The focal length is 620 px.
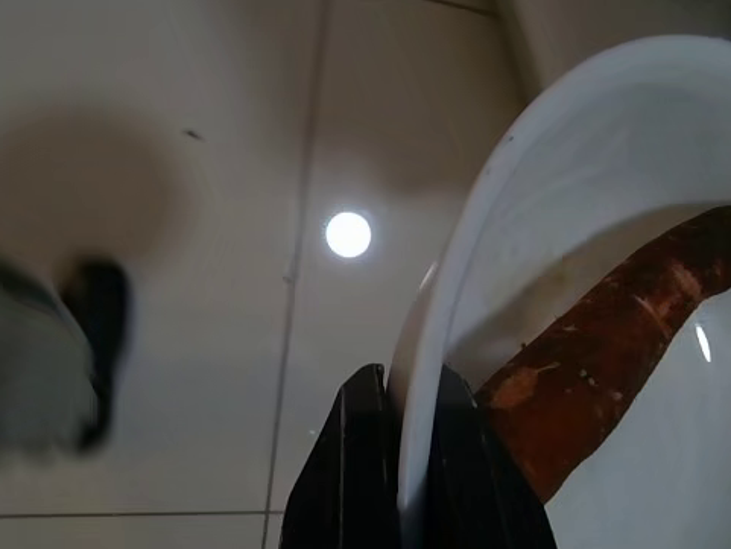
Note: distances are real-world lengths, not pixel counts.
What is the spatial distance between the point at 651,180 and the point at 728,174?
2.2cm

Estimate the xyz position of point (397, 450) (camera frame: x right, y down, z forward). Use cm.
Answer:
(0.4, 2.2, 7.8)

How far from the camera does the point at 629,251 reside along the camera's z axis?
144mm

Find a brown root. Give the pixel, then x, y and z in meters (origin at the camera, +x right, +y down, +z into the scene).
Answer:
[617,324], at (0.048, 0.010, 0.120)

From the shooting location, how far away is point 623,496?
0.145 meters

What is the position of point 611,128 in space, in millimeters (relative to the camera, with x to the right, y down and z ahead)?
(50, -30, 126)

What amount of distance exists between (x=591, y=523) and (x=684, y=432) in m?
0.039

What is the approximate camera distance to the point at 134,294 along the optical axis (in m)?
0.595

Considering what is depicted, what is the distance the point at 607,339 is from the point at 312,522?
72 mm

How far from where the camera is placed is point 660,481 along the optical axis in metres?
0.151

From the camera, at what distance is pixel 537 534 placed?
7.0cm

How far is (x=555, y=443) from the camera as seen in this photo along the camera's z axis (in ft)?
0.333

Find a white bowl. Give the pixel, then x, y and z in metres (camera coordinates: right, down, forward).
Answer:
[648,140], at (0.061, -0.029, 0.134)

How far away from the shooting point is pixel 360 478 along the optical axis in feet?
0.240

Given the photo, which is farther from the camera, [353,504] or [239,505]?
[239,505]

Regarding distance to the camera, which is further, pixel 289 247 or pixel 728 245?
pixel 289 247

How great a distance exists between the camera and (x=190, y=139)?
1.962 feet

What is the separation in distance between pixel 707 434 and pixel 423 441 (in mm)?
118

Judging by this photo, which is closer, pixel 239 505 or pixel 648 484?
pixel 648 484
